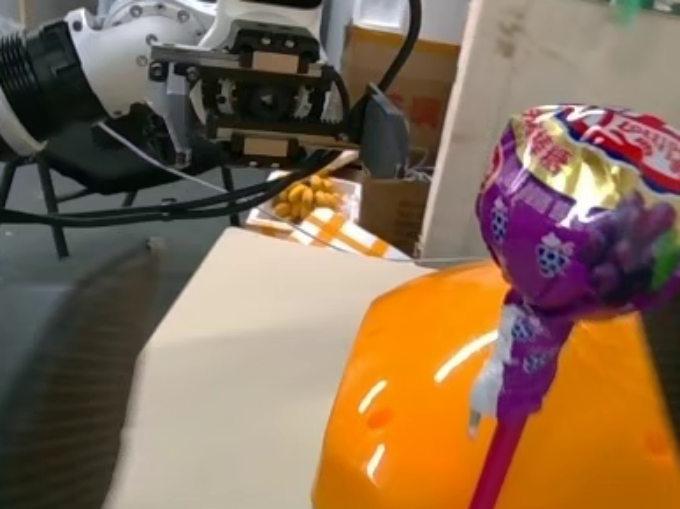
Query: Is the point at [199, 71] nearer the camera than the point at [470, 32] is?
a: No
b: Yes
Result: b
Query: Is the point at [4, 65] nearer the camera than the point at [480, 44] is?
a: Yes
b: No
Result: a
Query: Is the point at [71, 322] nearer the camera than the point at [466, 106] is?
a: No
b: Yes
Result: b
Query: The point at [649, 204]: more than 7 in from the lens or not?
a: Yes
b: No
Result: b
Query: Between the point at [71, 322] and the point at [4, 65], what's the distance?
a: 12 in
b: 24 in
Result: a
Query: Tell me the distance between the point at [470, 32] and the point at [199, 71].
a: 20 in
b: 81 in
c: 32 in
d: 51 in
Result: c
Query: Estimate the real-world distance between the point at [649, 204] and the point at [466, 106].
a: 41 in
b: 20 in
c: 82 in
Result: a
